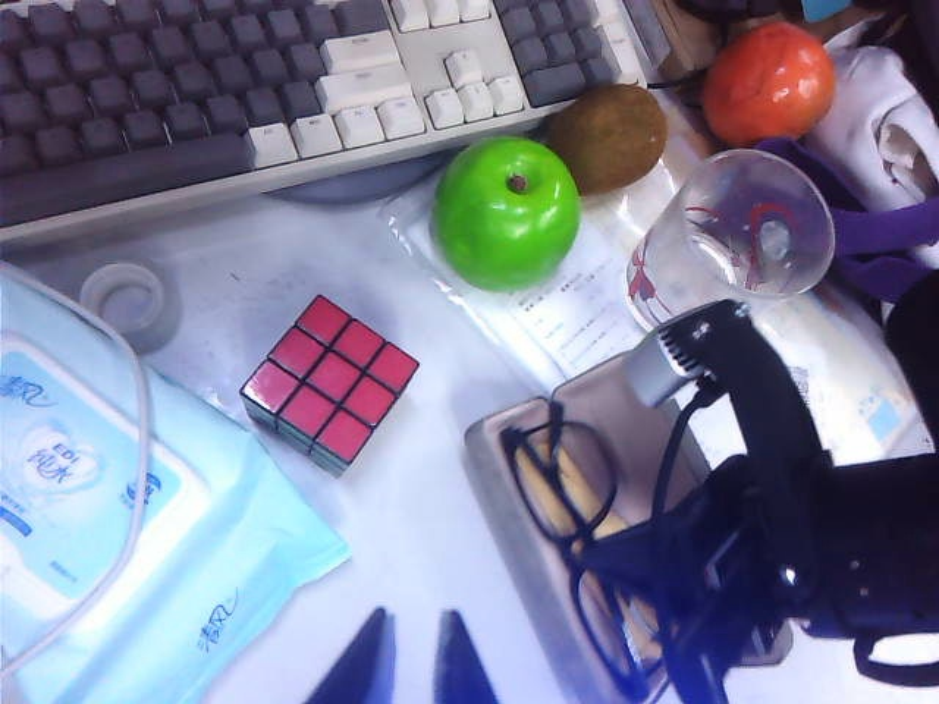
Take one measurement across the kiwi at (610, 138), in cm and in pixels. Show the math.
True size ~ 5.8 cm
Edge pixels: (581, 94), (638, 179)
Apparent size = sqrt((638 - 581)**2 + (179 - 94)**2) = 102 px
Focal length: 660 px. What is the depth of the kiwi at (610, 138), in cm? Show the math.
Depth = focal length * true size / apparent size = 660 * 5.8 / 102 = 37.5 cm
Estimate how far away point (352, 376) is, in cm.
30.0
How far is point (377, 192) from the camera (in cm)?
38.1
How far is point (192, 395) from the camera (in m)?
0.301
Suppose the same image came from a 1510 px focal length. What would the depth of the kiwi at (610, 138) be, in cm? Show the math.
Depth = focal length * true size / apparent size = 1510 * 5.8 / 102 = 85.9 cm
